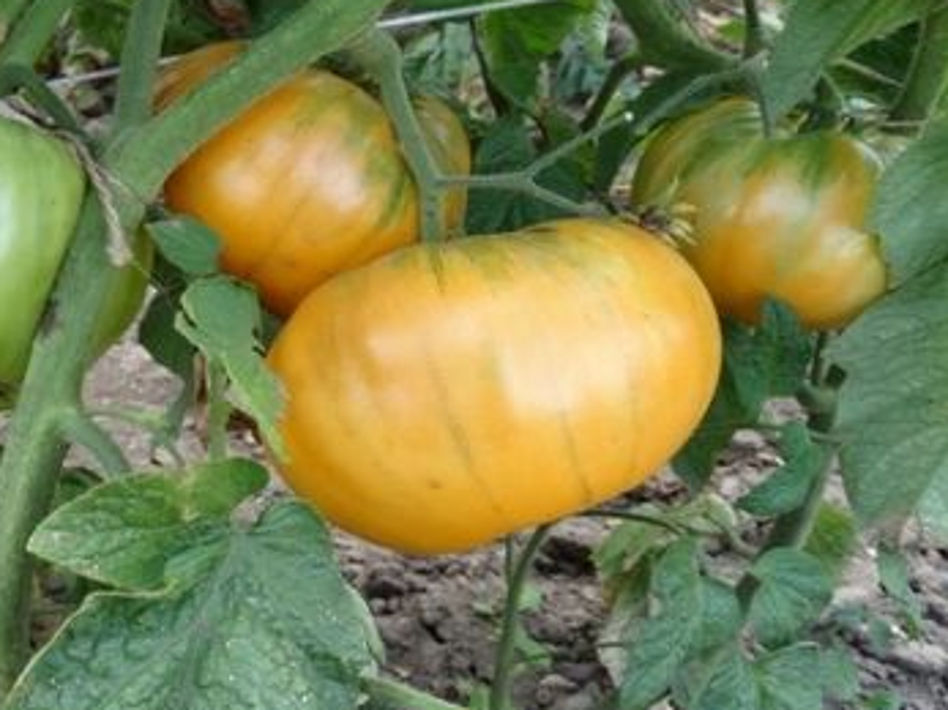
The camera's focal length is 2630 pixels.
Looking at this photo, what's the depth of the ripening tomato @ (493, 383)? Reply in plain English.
The distance between the lens and the ripening tomato @ (493, 383) is 0.645 m.
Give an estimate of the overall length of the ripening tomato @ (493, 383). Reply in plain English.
Lengthwise, the ripening tomato @ (493, 383) comes in at around 0.112 m.
